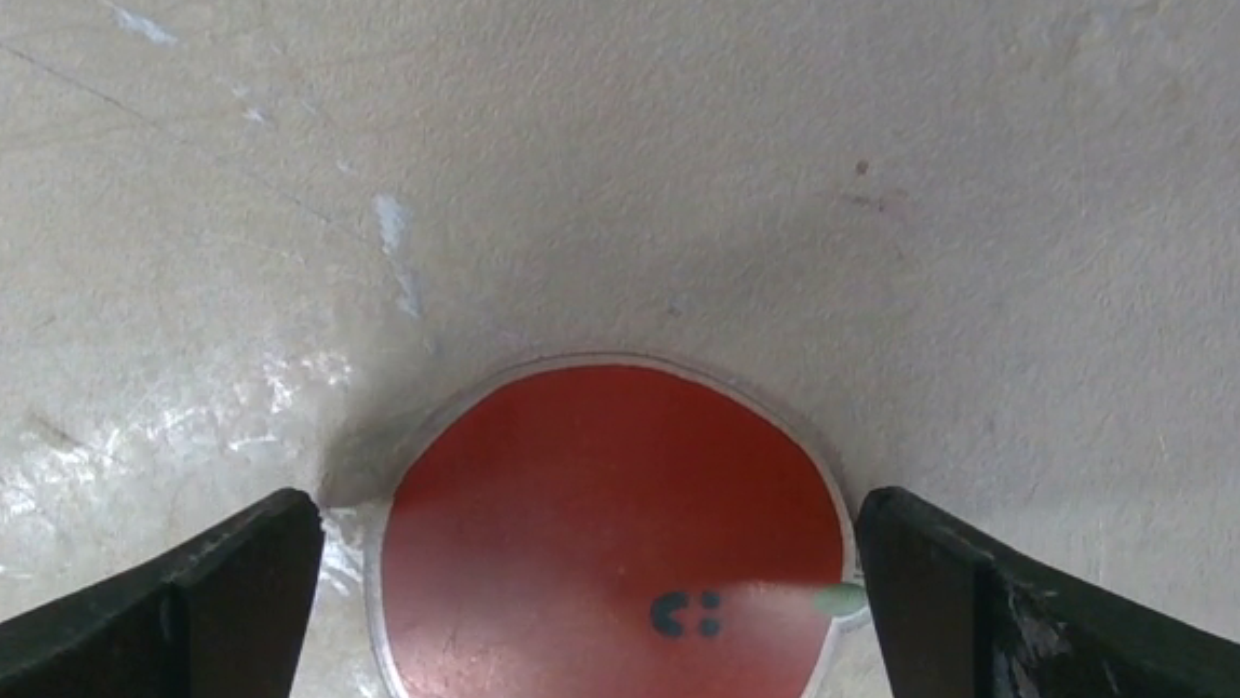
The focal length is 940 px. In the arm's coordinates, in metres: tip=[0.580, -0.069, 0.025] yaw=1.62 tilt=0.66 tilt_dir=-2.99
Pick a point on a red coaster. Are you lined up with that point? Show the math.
Red coaster: pixel (610, 591)
Spot straight below the gripper: (589, 503)
Error right in the image ≈ 0.003 m
Error up in the image ≈ -0.016 m
Image right, in the arm's axes = (cos(yaw), sin(yaw)) = (cos(1.62), sin(1.62)) = (-0.049, 0.999)
Image up, in the arm's axes = (-sin(yaw), cos(yaw)) = (-0.999, -0.049)
Move = error right × image right + error up × image up = 0.003 × (-0.049, 0.999) + (-0.016) × (-0.999, -0.049) = (0.016, 0.004) m
New position = tip + move = (0.580, -0.069) + (0.016, 0.004) = (0.596, -0.065) m
Length of the move = √(0.016² + 0.004²) = 0.016 m
Lined up (within 0.02 m)? 0.016 < 0.02, so yes
